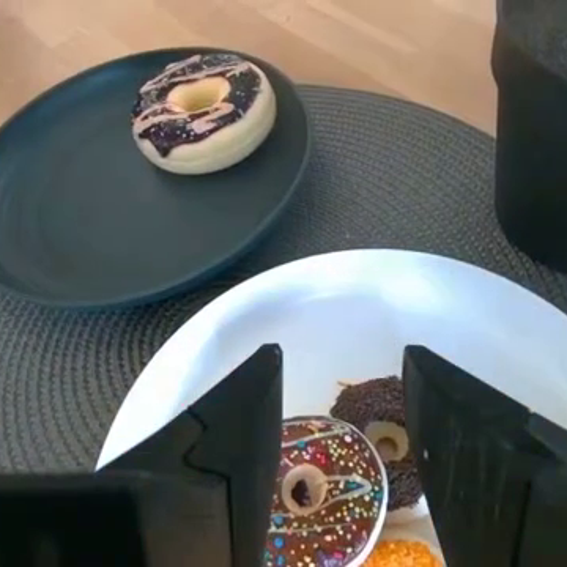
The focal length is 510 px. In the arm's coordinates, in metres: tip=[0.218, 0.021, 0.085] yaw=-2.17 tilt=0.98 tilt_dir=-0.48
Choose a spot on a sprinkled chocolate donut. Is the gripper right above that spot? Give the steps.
Sprinkled chocolate donut: at (314, 492)
Going straight down, the gripper lands at: (371, 448)
Gap right in the picture ≈ -0.019 m
Gap up in the picture ≈ -0.012 m
Picture right, in the arm's axes = (cos(yaw), sin(yaw)) = (cos(-2.17), sin(-2.17)) = (-0.564, -0.826)
Picture up, in the arm's axes = (-sin(yaw), cos(yaw)) = (0.826, -0.564)
Move = gap right × picture right + gap up × picture up = -0.019 × (-0.564, -0.826) + (-0.012) × (0.826, -0.564) = (0.001, 0.022) m
Goal = tip + move = (0.218, 0.021) + (0.001, 0.022) = (0.219, 0.043) m
Length of the move = √(0.001² + 0.022²) = 0.022 m
Lined up (within 0.02 m)? 0.022 ≥ 0.02, so no
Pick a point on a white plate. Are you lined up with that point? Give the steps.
White plate: at (493, 339)
Going straight down, the gripper lands at: (371, 448)
Gap right in the picture ≈ 0.051 m
Gap up in the picture ≈ 0.054 m
Picture right, in the arm's axes = (cos(yaw), sin(yaw)) = (cos(-2.17), sin(-2.17)) = (-0.564, -0.826)
Picture up, in the arm's axes = (-sin(yaw), cos(yaw)) = (0.826, -0.564)
Move = gap right × picture right + gap up × picture up = 0.051 × (-0.564, -0.826) + 0.054 × (0.826, -0.564) = (0.016, -0.073) m
Goal = tip + move = (0.218, 0.021) + (0.016, -0.073) = (0.234, -0.052) m
Length of the move = √(0.016² + (-0.073)²) = 0.075 m
Lined up (within 0.02 m)? 0.075 ≥ 0.02, so no
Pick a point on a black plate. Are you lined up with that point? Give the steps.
Black plate: at (52, 203)
Going straight down, the gripper lands at: (371, 448)
Gap right in the picture ≈ -0.175 m
Gap up in the picture ≈ 0.160 m
Picture right, in the arm's axes = (cos(yaw), sin(yaw)) = (cos(-2.17), sin(-2.17)) = (-0.564, -0.826)
Picture up, in the arm's axes = (-sin(yaw), cos(yaw)) = (0.826, -0.564)
Move = gap right × picture right + gap up × picture up = -0.175 × (-0.564, -0.826) + 0.160 × (0.826, -0.564) = (0.231, 0.054) m
Goal = tip + move = (0.218, 0.021) + (0.231, 0.054) = (0.449, 0.075) m
Length of the move = √(0.231² + 0.054²) = 0.237 m
Lined up (within 0.02 m)? 0.237 ≥ 0.02, so no
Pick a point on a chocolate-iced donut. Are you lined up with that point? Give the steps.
Chocolate-iced donut: at (203, 111)
Going straight down, the gripper lands at: (371, 448)
Gap right in the picture ≈ -0.077 m
Gap up in the picture ≈ 0.189 m
Picture right, in the arm's axes = (cos(yaw), sin(yaw)) = (cos(-2.17), sin(-2.17)) = (-0.564, -0.826)
Picture up, in the arm's axes = (-sin(yaw), cos(yaw)) = (0.826, -0.564)
Move = gap right × picture right + gap up × picture up = -0.077 × (-0.564, -0.826) + 0.189 × (0.826, -0.564) = (0.200, -0.043) m
Goal = tip + move = (0.218, 0.021) + (0.200, -0.043) = (0.418, -0.022) m
Length of the move = √(0.200² + (-0.043)²) = 0.205 m
Lined up (within 0.02 m)? 0.205 ≥ 0.02, so no
